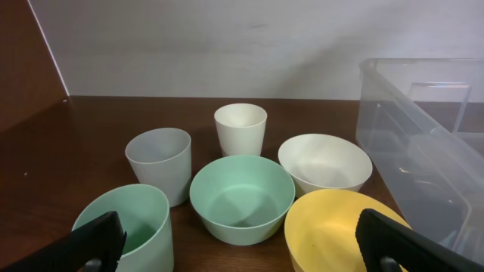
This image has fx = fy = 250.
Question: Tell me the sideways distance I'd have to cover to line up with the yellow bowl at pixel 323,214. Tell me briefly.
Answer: It's 92 mm to the right.

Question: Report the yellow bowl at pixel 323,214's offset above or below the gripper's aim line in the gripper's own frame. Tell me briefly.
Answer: Move 130 mm down.

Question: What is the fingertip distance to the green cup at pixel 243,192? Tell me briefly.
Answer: Something like 239 mm.

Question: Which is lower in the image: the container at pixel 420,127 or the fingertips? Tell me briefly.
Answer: The fingertips are lower in the image.

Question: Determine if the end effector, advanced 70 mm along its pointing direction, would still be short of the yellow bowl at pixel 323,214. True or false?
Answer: True

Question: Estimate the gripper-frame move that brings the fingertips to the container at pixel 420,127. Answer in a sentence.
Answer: The gripper should go 169 mm to the right, 21 mm down and 140 mm forward.

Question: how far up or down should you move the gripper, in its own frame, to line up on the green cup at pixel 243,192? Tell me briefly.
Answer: It's 141 mm down in the gripper's frame.

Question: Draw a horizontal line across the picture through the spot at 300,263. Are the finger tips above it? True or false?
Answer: True.

